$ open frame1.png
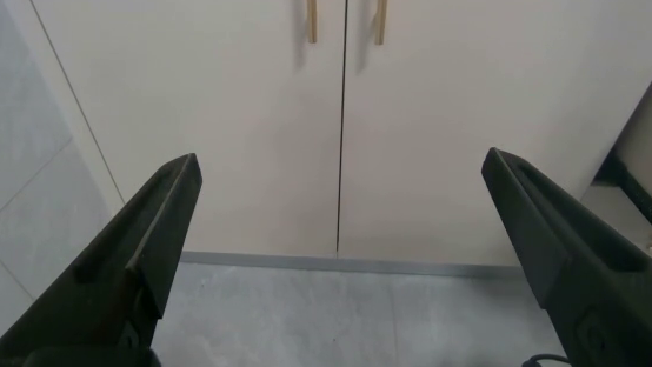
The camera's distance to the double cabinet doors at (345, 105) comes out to 21.5 inches.
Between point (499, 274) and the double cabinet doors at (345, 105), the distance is 22.1 inches.
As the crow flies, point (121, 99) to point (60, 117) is 4.6 inches.
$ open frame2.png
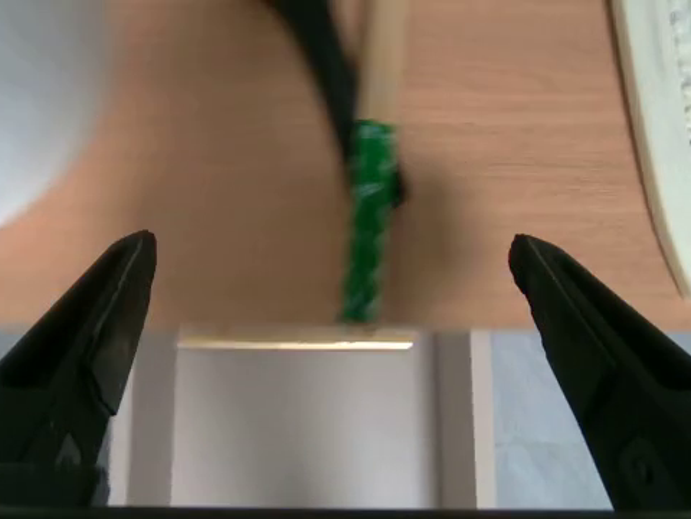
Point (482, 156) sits 7.7 inches from the camera.
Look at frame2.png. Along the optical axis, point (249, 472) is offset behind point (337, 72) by 14.3 inches.
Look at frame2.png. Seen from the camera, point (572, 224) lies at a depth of 7.5 inches.
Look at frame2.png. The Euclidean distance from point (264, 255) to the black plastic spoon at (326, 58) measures 3.4 inches.
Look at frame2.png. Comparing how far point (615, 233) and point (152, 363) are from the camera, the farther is point (152, 363).
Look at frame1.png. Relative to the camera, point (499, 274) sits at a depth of 33.3 inches.
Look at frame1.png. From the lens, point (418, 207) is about 26.3 inches away.
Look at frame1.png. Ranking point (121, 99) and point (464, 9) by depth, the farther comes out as point (121, 99).
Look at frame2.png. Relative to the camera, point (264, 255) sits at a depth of 7.3 inches.
